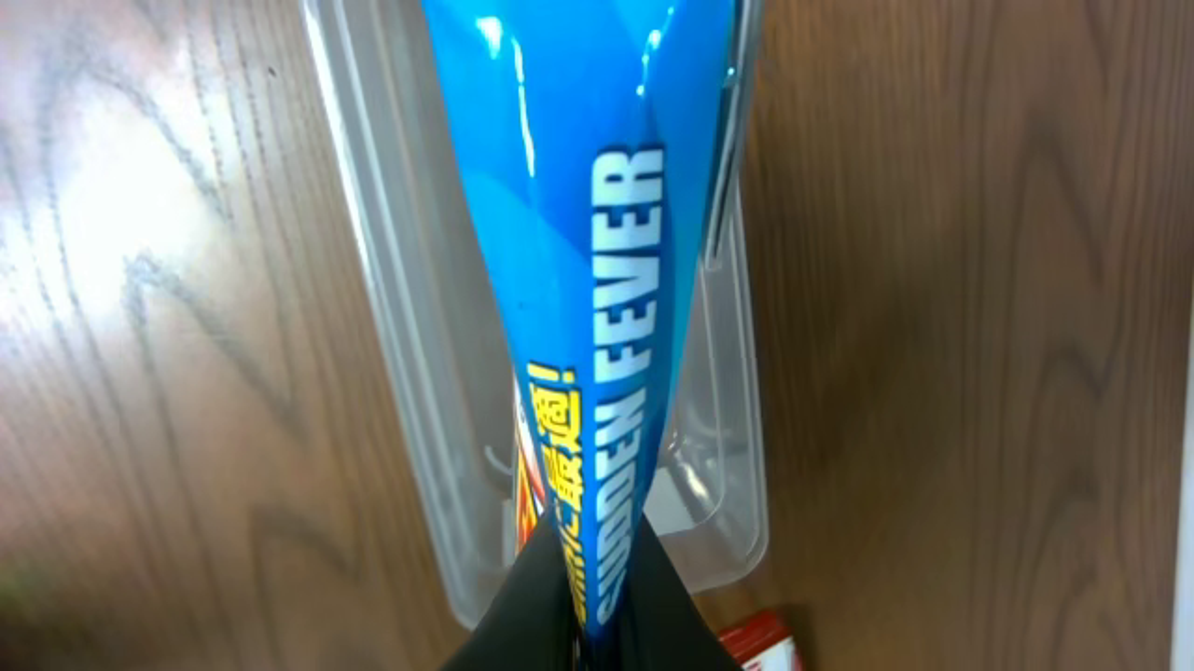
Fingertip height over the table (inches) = 9.0
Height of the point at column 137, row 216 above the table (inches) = 0.0
